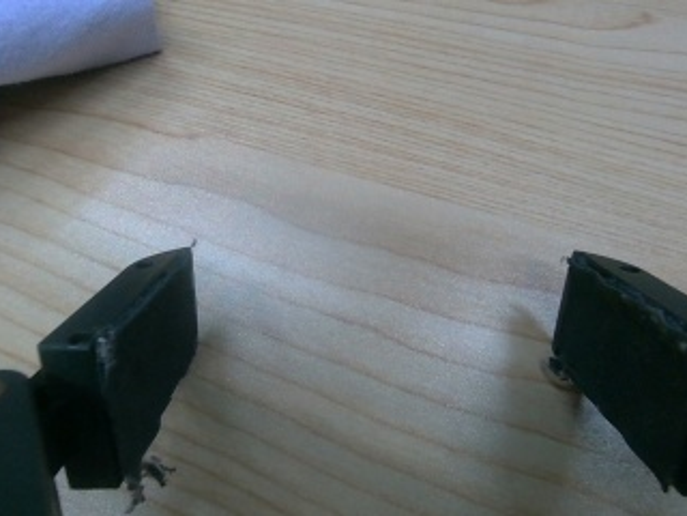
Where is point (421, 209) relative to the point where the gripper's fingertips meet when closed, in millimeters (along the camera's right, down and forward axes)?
(14, -19, 7)

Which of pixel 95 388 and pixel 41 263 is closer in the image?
pixel 95 388

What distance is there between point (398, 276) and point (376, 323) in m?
0.013

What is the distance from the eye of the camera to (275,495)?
0.288 ft

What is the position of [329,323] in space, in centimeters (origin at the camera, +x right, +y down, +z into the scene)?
(-0.3, 1.5, 10.4)

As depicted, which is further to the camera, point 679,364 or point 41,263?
point 41,263

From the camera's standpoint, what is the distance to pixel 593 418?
0.315 feet

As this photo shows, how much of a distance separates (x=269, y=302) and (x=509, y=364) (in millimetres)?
54

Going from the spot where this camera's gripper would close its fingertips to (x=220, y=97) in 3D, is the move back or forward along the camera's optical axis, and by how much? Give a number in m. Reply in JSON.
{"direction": "forward", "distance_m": 0.023}

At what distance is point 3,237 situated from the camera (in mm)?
113

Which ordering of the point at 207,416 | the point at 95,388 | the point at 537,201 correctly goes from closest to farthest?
the point at 95,388 < the point at 207,416 < the point at 537,201

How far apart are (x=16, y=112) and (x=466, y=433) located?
0.148m

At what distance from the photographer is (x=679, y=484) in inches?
2.54

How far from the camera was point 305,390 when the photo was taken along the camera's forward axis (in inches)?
3.83

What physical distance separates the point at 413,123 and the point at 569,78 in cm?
5.3

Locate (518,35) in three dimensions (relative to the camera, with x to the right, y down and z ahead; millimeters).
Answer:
(56, -72, 152)

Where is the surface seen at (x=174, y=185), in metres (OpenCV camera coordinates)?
(-0.044, -0.019, 0.121)

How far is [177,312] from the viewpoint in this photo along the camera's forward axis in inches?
3.21

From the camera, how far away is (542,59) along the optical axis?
14.7cm

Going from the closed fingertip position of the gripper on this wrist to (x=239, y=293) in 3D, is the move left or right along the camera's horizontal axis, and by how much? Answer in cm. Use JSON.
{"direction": "left", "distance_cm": 3.0}

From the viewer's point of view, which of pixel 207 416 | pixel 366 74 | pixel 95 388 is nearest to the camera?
pixel 95 388

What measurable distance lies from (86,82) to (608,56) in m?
0.161

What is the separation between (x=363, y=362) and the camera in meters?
0.100

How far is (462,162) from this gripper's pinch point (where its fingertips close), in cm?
4.4

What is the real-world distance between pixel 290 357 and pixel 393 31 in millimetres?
111

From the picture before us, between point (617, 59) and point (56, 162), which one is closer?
point (56, 162)

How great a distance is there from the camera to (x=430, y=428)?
0.094 metres
